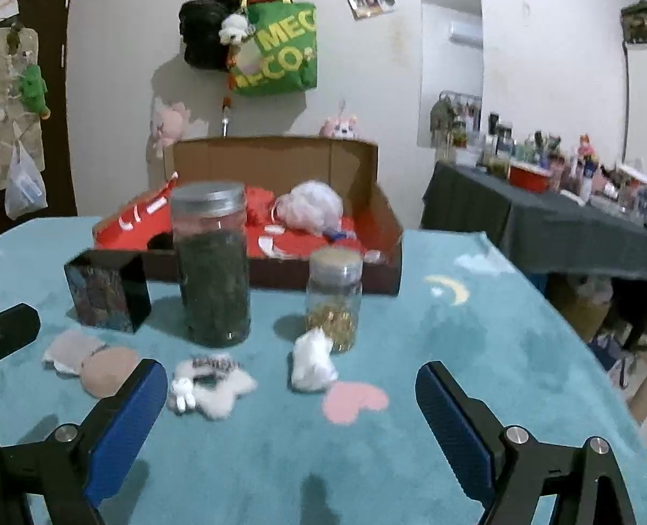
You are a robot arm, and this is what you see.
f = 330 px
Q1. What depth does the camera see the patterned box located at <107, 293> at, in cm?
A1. ~23.6 centimeters

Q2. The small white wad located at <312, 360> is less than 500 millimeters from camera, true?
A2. yep

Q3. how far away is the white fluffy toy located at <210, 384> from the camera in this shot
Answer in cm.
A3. ~20.4 centimeters

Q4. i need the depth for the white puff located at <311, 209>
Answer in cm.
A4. ~47.3 centimeters

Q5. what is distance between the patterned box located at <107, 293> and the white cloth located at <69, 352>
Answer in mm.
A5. ~62 millimeters

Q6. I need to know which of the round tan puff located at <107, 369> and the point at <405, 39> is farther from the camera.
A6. the point at <405, 39>

